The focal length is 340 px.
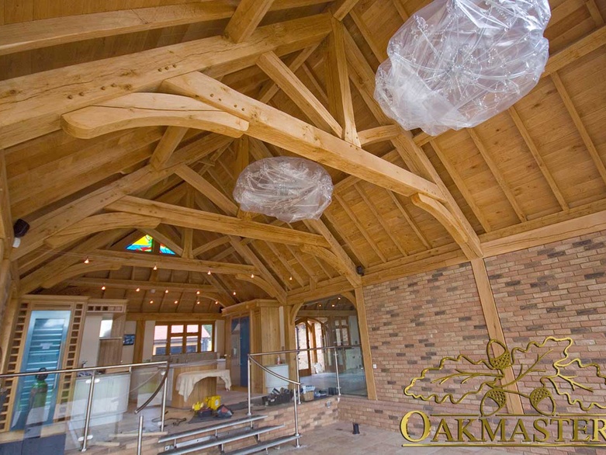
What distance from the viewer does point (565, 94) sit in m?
3.85

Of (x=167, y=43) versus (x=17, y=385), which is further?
(x=17, y=385)

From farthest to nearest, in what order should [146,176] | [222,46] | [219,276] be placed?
[219,276] → [146,176] → [222,46]

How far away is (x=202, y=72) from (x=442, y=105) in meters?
2.06

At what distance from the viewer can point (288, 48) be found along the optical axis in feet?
13.2

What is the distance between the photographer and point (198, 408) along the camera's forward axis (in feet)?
19.2

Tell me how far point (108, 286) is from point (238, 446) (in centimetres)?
668

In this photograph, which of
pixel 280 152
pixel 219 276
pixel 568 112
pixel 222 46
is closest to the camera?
pixel 222 46

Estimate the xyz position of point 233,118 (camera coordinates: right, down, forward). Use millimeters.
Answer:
(-587, -929, 2869)

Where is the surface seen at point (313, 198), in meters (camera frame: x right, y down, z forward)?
(0.14, -0.37, 4.29)

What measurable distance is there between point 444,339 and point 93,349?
25.8 ft

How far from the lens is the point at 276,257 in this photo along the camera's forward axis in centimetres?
893

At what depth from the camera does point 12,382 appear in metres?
4.95

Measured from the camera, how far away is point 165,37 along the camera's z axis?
305cm

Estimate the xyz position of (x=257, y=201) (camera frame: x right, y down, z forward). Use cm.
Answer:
(-57, -33, 430)

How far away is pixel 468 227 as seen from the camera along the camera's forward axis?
5.34m

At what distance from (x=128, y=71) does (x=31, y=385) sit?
499 cm

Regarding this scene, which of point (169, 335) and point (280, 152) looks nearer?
point (280, 152)

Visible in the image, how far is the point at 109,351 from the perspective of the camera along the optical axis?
901 centimetres

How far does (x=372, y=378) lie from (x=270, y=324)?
3.84 meters

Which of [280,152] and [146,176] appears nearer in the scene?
[146,176]

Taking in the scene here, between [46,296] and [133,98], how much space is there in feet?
22.4

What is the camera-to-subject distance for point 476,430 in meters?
4.80
